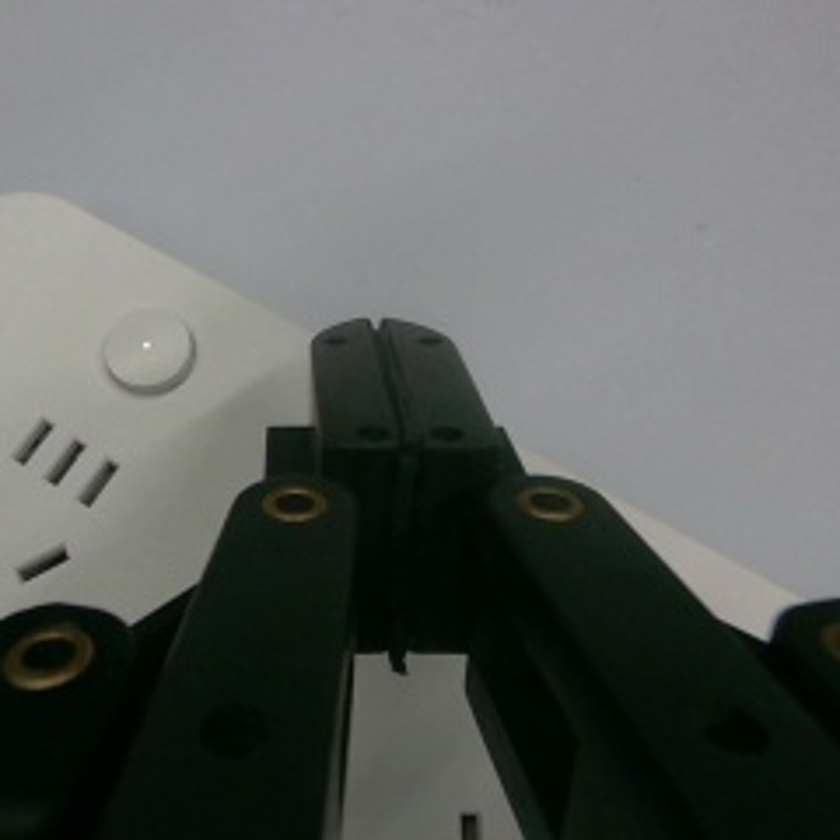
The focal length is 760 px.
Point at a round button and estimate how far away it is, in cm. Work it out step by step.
Pixel: (152, 351)
Opposite edges: (103, 351), (194, 351)
Size in the image = 194 - 103 = 91 px
Physical size ~ 1.5 cm
Depth = focal length * physical size / size in the image = 760 * 1.5 / 91 = 12.5 cm
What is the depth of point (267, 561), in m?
0.068
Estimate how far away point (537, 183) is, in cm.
17.5
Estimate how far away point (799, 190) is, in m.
0.173
